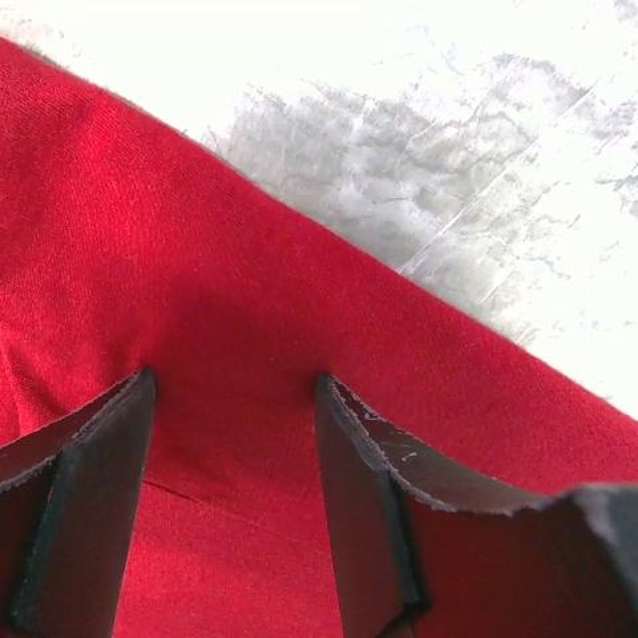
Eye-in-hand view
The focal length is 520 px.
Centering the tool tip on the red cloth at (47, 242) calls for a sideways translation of 4.9 cm left.
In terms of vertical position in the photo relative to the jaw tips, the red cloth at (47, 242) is further up.
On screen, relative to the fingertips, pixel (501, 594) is lower.
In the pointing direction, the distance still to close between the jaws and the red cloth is 2.2 cm.
